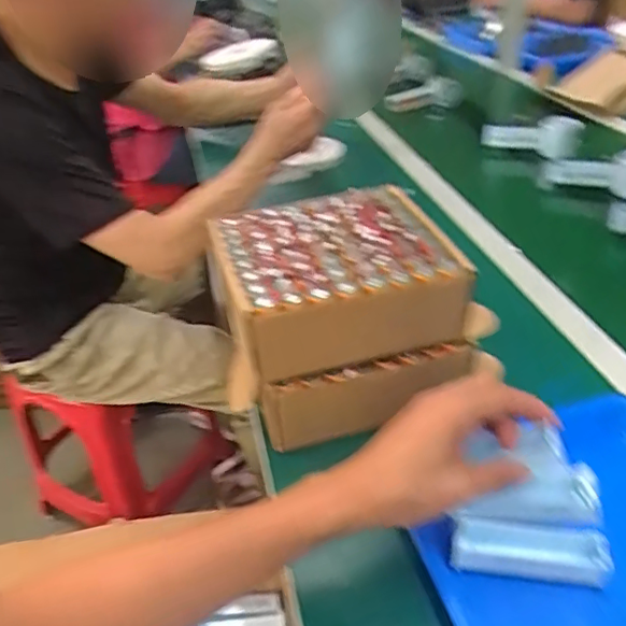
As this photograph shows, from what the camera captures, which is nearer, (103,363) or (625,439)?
(625,439)

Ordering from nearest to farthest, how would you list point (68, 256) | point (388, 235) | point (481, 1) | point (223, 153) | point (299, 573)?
point (299, 573) → point (388, 235) → point (68, 256) → point (223, 153) → point (481, 1)

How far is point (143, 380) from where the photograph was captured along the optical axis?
100.7 cm

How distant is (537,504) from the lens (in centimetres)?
42.9

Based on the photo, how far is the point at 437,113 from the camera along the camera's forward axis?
1278mm

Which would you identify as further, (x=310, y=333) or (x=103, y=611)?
(x=310, y=333)

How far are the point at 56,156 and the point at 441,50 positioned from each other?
966 millimetres

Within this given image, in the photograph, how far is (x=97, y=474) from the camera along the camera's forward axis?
1407 millimetres

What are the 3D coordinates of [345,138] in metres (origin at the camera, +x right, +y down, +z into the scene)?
(0.056, -0.299, 1.039)

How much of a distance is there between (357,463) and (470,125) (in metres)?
1.075

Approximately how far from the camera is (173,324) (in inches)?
41.69

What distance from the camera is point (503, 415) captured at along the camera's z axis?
43.1 cm

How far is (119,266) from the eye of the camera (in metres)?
0.927

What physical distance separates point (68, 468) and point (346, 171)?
916 mm

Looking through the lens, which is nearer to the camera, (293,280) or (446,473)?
(446,473)

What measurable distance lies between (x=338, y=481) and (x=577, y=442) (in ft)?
0.782

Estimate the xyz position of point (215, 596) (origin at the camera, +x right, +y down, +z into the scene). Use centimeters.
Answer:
(-6.4, 18.5, 39.6)

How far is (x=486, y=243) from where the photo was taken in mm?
1363

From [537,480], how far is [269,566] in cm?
19.6

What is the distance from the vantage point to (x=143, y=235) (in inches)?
32.48

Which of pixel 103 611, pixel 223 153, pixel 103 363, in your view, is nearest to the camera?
pixel 103 611

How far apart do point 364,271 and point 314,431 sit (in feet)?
0.496

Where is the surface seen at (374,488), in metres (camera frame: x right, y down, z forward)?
(0.040, 0.114, 0.395)
